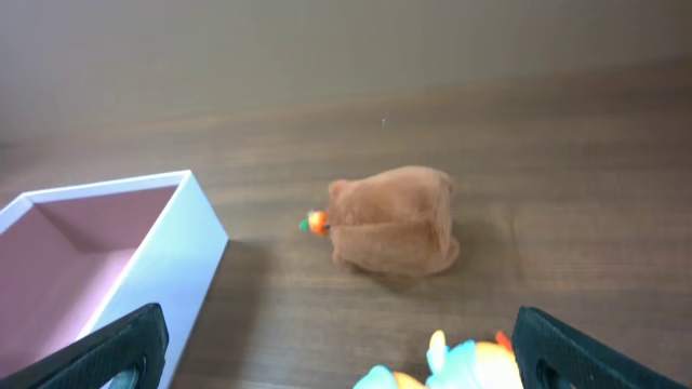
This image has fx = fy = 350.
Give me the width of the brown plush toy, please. Approximately 0.074 metres
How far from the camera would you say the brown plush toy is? Approximately 0.242 metres
